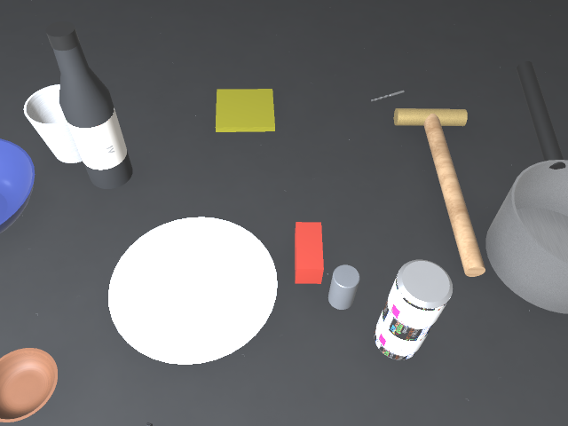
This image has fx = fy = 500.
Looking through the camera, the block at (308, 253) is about 61 centimeters away.
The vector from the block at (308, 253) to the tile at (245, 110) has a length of 30 centimeters.
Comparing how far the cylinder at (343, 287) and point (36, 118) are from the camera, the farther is point (36, 118).
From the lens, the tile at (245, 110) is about 80 centimeters away.
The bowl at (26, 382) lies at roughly 53 centimeters from the camera.
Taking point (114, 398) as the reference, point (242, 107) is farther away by 27 centimeters.
